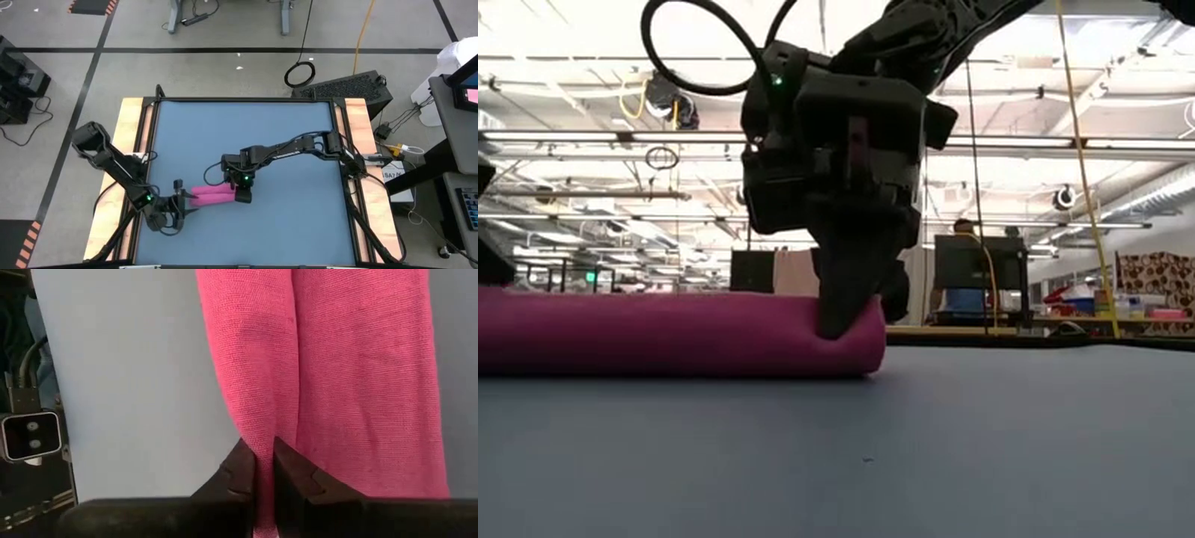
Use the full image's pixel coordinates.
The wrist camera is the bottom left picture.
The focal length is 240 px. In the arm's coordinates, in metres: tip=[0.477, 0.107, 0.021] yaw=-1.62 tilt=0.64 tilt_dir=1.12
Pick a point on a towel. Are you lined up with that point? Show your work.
Towel: pixel (263, 445)
Spot straight below the gripper: (284, 435)
Error right in the image ≈ 0.008 m, after correcting for the viewing angle (in raw pixels, the point is left of the landing spot)
Error up in the image ≈ 0.005 m, after correcting for the viewing angle (in raw pixels, the point is below the landing spot)
Image right, in the arm's axes = (cos(yaw), sin(yaw)) = (cos(-1.62), sin(-1.62)) = (-0.049, -0.999)
Image up, in the arm's axes = (-sin(yaw), cos(yaw)) = (0.999, -0.049)
Move = error right × image right + error up × image up = 0.008 × (-0.049, -0.999) + 0.005 × (0.999, -0.049) = (0.005, -0.008) m
New position = tip + move = (0.477, 0.107) + (0.005, -0.008) = (0.482, 0.099) m
Length of the move = √(0.005² + (-0.008)²) = 0.009 m
Lined up (within 0.02 m)? 0.009 < 0.02, so yes
